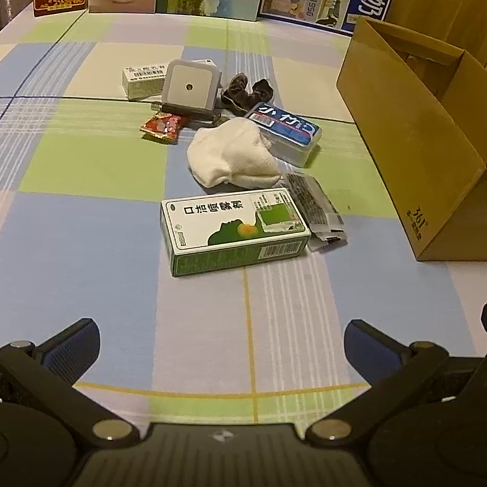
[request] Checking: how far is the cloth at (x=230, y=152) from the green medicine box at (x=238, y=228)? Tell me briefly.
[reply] Looks like 8.2 cm.
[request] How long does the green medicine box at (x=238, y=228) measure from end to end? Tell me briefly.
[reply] About 11.7 cm.
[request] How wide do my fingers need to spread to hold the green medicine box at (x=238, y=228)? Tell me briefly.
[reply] Close to 6.3 cm.
